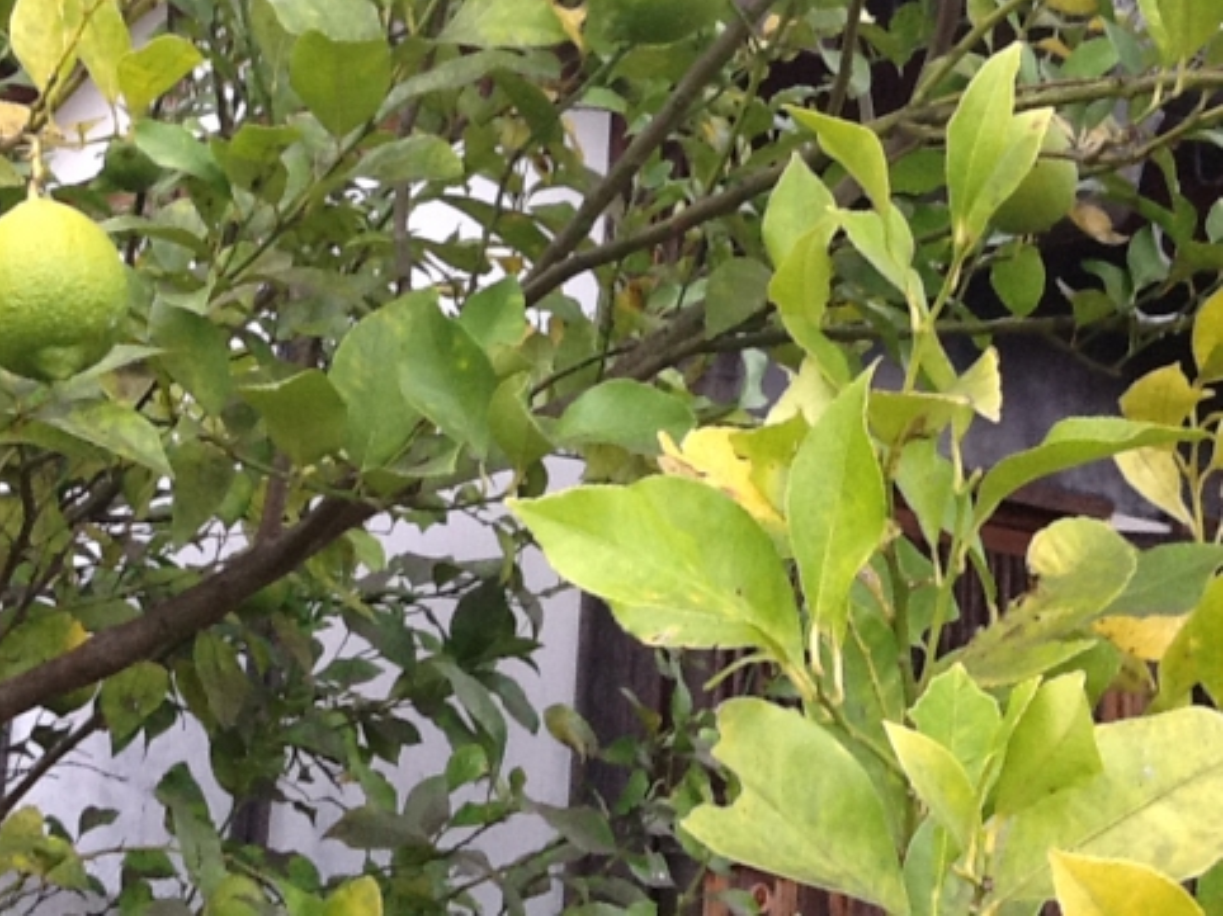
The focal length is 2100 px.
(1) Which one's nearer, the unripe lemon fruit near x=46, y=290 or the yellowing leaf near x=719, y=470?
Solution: the yellowing leaf
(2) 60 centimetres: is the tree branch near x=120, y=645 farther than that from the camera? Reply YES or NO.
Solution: YES
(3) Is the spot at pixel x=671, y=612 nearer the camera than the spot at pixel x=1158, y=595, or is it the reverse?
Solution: the spot at pixel x=671, y=612
